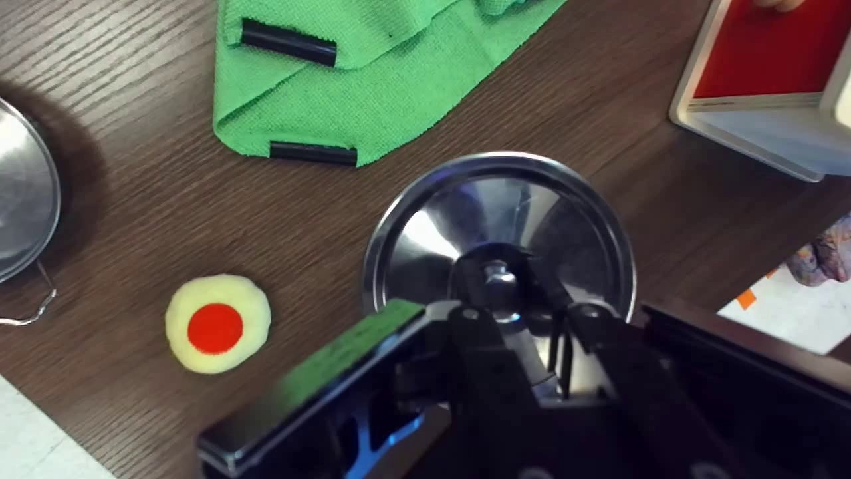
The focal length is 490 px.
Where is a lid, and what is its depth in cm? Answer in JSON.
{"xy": [509, 198], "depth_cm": 18.1}
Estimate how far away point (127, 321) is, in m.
0.279
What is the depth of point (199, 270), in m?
0.283
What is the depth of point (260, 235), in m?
0.286
